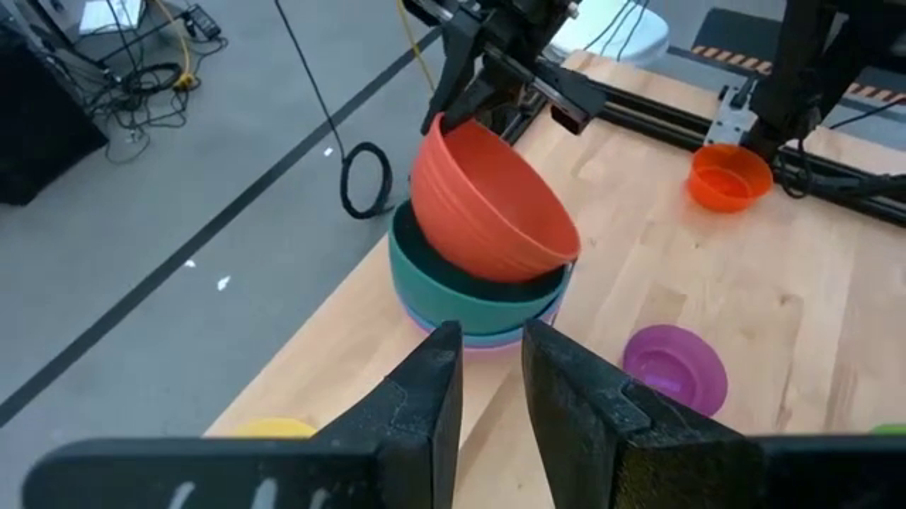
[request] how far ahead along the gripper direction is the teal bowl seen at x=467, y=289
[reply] 23 centimetres.
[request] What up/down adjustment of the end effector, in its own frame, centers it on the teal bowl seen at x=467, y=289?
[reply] Down 9 centimetres.
